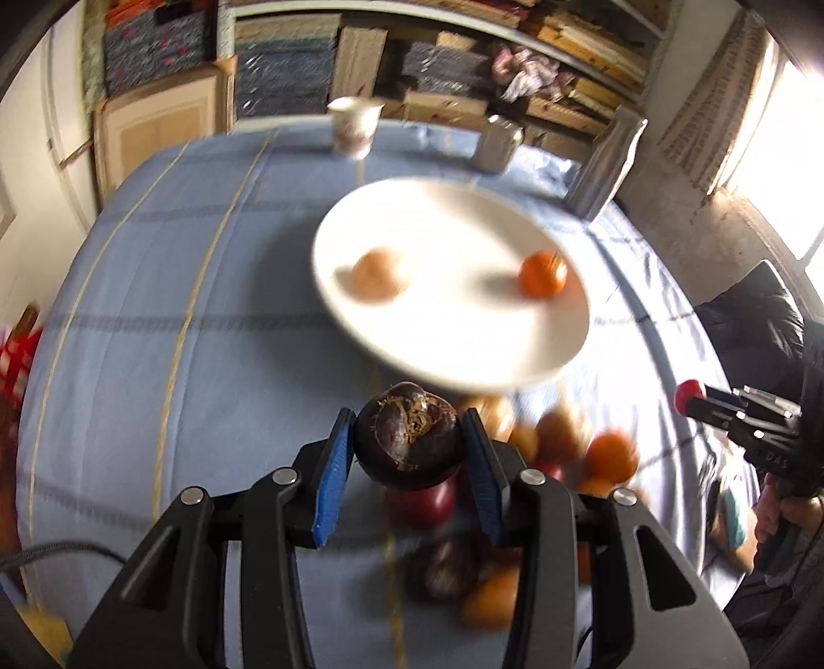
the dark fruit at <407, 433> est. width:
0.04 meters
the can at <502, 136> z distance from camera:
0.39 meters
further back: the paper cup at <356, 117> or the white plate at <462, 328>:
the paper cup
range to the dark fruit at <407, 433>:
0.11 meters
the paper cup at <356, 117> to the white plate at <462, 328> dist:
0.32 meters
